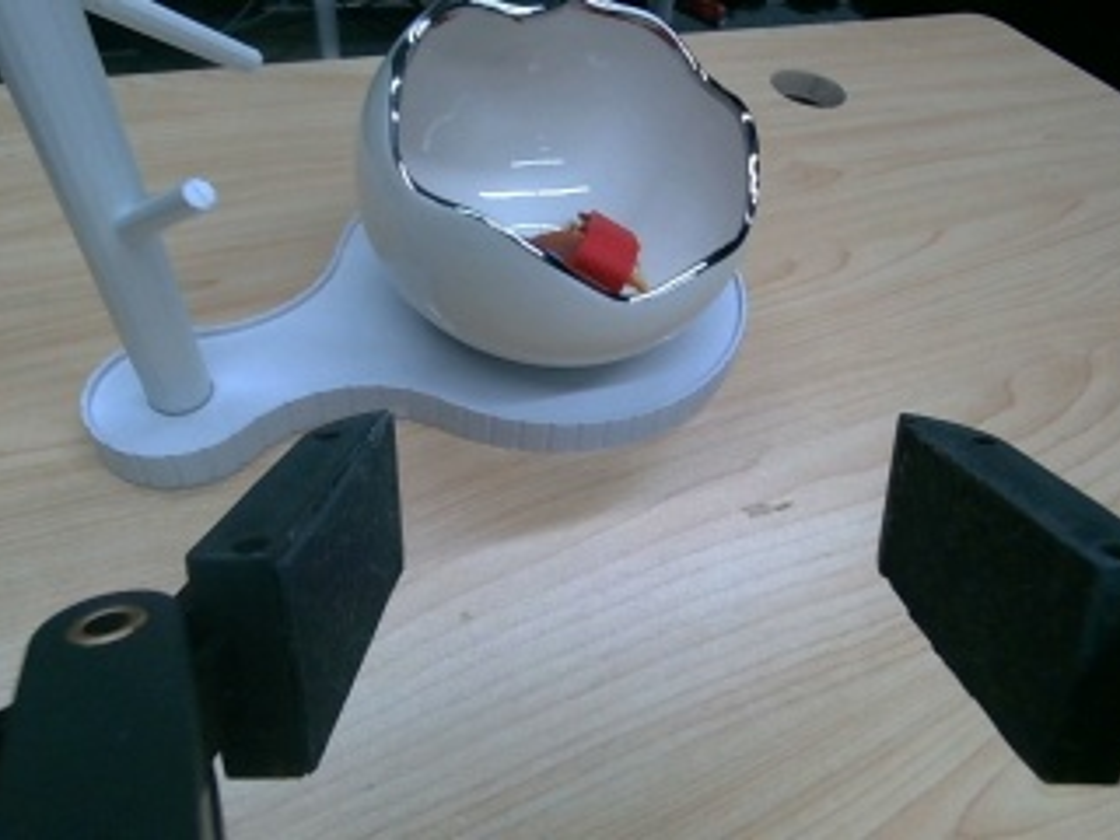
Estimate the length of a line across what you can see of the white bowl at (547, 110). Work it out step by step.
Physical span ≈ 13.2 cm
Edges: (358, 183), (757, 183)
Span in pixels = 757 − 358 = 399 px
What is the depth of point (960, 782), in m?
0.214
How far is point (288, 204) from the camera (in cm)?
34.3
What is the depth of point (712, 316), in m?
0.310
